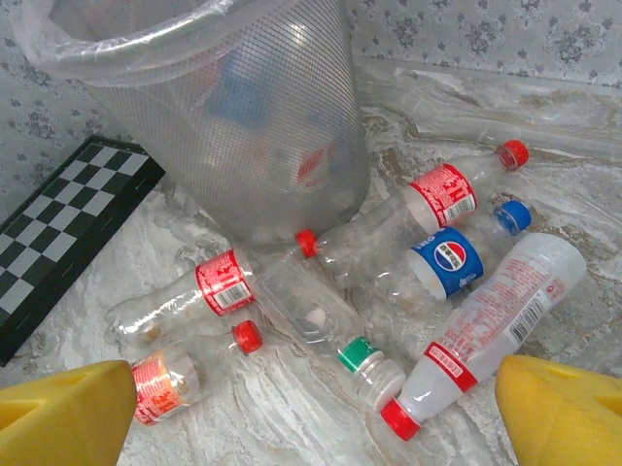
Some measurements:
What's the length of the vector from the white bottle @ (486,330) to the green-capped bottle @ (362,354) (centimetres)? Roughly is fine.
Roughly 10 cm
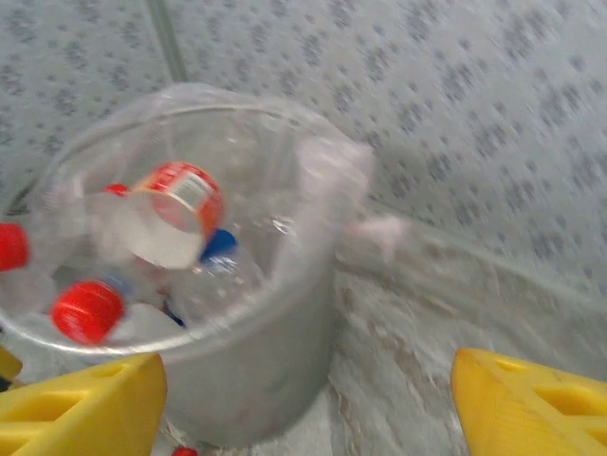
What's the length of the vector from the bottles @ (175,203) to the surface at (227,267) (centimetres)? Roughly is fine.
Roughly 6 cm
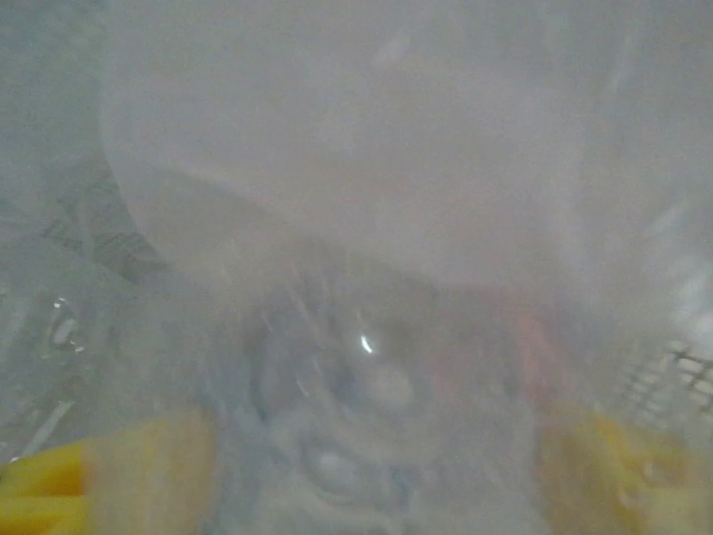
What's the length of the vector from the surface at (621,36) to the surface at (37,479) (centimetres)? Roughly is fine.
Roughly 51 cm
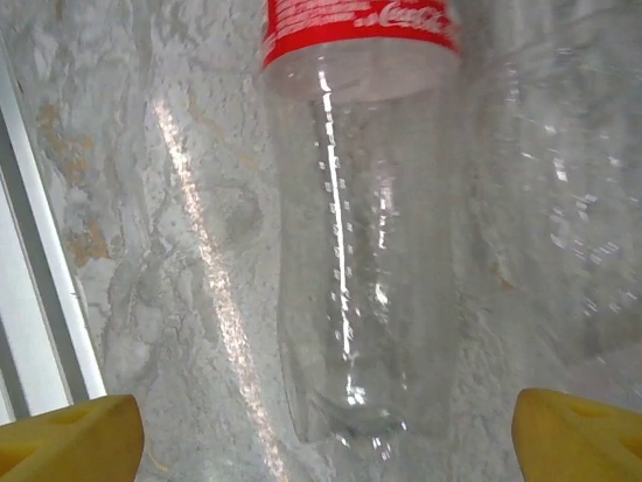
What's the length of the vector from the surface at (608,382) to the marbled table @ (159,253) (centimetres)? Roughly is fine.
Roughly 18 cm
